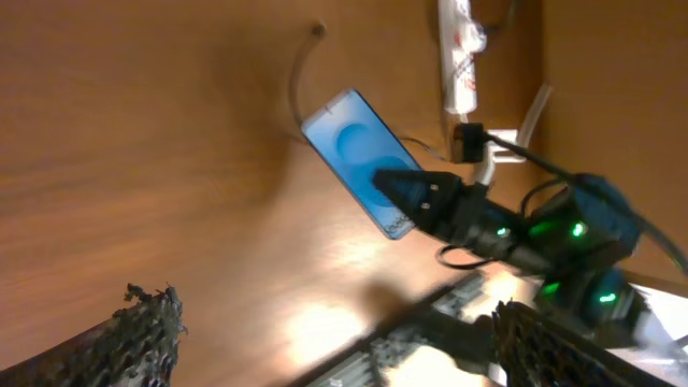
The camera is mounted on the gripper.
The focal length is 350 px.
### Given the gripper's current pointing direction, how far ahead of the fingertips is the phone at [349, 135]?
0.286 m.

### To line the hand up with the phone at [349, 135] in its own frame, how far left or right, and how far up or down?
0.005 m right, then 0.035 m down.

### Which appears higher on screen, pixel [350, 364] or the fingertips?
The fingertips.

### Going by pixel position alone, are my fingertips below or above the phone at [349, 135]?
Below.

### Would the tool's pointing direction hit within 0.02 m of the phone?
No.

